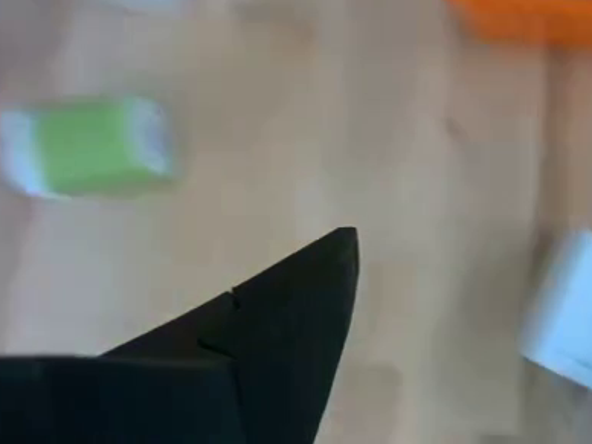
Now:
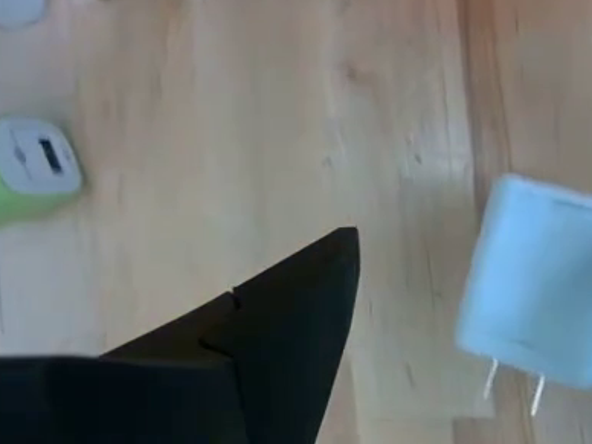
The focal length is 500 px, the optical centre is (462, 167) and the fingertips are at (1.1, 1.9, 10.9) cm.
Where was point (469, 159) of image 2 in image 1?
[533, 215]
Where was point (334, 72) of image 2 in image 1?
[437, 125]
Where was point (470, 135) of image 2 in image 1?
[538, 196]
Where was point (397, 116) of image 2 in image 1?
[482, 170]
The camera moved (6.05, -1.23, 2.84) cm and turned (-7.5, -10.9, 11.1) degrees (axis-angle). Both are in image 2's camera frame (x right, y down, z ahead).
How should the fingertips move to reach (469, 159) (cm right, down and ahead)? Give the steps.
Match in image 1: (533, 215)
Lens distortion: small
Corrected for the turn = (533, 215) rotated by (7.5, 10.9, -11.1) degrees = (635, 126)
Parallax in x = 635 − 469 = 166 px
Pixels from centre = 635 − 462 = 173 px
Depth = (focal length × move right − pixels from centre × move ahead) / parallax = (500 × 6.05 − 173 × 2.84) / 166 = (3025 − 491.32) / 166 = 2533.68 / 166 = 15.3 cm
Right of the camera = (x − centre x) × depth / focal length = (469 − 462) × 15.3 / 500 = 0.2 cm
Down from the camera = (y − centre y) × depth / focal length = (159 − 167) × 15.3 / 500 = -0.2 cm
From the fingertips = (right, down, depth) − fingertips = (0.2, -0.2, 15.3) − (1.1, 1.9, 10.9) = (-0.9, -2.1, 4.4) cm
Would the fingertips close on that exact spot? no
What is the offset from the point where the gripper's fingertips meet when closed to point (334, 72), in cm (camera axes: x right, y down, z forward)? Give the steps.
Match in image 1: (437, 125)
Lens distortion: small
Corrected for the turn = (437, 125) rotated by (7.5, 10.9, -11.1) degrees = (518, 54)
Parallax in x = 518 − 334 = 184 px
Pixels from centre = 518 − 462 = 56 px
Depth = (focal length × move right − pixels from centre × move ahead) / parallax = (500 × 6.05 − 56 × 2.84) / 184 = (3025 − 159.04) / 184 = 2865.96 / 184 = 15.6 cm
Right of the camera = (x − centre x) × depth / focal length = (334 − 462) × 15.6 / 500 = -4.0 cm
Down from the camera = (y − centre y) × depth / focal length = (72 − 167) × 15.6 / 500 = -3.0 cm
From the fingertips = (right, down, depth) − fingertips = (-4.0, -3.0, 15.6) − (1.1, 1.9, 10.9) = (-5.1, -4.9, 4.7) cm
Would the fingertips close on that exact spot? no
